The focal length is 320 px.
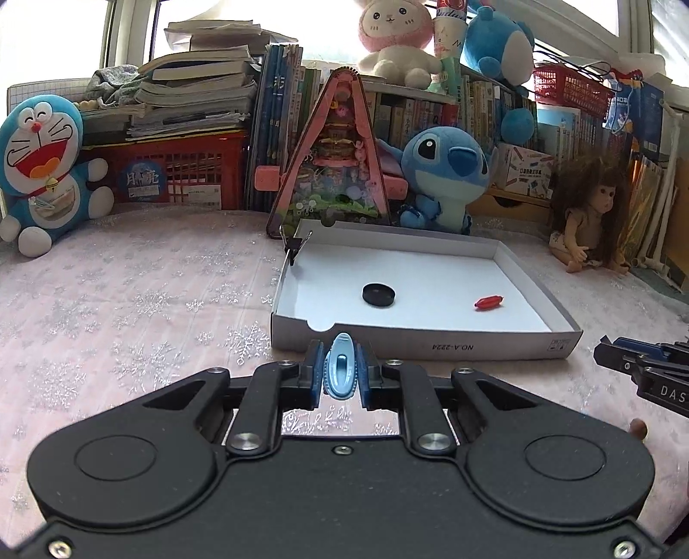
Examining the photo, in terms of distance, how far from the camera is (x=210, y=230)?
1.462 feet

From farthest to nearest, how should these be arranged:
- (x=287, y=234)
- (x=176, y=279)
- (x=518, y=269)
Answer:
(x=287, y=234)
(x=518, y=269)
(x=176, y=279)

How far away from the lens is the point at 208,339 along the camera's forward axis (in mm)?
251

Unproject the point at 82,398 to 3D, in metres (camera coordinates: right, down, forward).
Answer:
(-0.194, 0.095, 0.166)

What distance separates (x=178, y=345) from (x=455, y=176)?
16.31 inches

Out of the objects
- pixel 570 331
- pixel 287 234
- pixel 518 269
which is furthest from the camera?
pixel 287 234

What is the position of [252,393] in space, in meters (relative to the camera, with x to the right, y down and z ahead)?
(-0.024, 0.033, 0.080)

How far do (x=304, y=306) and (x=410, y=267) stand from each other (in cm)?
16.8

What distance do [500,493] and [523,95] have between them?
79.1cm

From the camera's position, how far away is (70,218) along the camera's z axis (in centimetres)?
37.8

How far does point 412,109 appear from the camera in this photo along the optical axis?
527 mm

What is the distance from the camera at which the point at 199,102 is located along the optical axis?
42.0 centimetres

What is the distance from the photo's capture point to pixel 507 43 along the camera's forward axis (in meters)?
0.462

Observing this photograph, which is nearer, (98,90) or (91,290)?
(91,290)

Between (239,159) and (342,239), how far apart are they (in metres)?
0.223

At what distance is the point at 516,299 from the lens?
36.6cm

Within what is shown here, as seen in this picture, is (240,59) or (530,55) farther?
(530,55)

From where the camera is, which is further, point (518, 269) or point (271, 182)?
point (271, 182)

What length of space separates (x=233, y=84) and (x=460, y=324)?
18.25 inches

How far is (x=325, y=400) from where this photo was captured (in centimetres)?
21.6

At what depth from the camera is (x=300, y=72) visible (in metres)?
0.454

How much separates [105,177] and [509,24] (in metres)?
0.846

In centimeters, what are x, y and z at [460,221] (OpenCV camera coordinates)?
(18.2, -7.7, 47.2)
